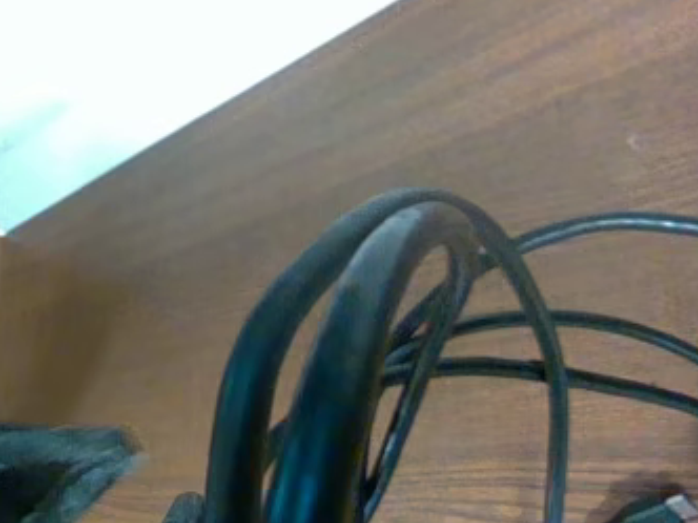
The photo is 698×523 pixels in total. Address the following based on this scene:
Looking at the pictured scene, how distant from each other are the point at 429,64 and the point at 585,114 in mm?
140

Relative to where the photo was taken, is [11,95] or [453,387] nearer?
[453,387]

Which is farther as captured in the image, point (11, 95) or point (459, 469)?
point (11, 95)

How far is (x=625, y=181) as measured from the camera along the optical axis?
440mm

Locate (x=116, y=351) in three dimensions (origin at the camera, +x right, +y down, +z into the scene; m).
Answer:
(-0.264, 0.103, 0.743)

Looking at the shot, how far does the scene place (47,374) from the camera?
0.830m

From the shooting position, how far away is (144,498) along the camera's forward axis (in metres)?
0.651

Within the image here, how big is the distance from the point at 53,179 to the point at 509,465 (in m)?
0.692

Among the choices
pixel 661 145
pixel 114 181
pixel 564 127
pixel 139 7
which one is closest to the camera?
pixel 661 145

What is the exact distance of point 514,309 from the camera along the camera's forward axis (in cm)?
46.1

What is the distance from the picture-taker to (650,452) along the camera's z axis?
1.287ft

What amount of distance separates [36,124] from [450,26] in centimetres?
46.7

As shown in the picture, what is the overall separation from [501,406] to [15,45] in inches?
20.77

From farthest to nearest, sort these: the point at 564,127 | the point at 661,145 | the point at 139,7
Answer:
the point at 139,7, the point at 564,127, the point at 661,145

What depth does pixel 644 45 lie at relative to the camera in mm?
453

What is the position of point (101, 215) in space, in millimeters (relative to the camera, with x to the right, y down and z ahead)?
(-313, -59, 834)

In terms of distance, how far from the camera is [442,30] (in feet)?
1.828

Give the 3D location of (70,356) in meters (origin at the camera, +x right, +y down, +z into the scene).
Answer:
(-0.347, 0.118, 0.807)

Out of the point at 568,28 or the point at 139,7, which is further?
the point at 139,7

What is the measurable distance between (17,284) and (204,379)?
18.67 inches

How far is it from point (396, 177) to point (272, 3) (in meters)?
0.189

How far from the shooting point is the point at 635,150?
44.0 cm

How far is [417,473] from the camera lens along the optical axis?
0.474 m
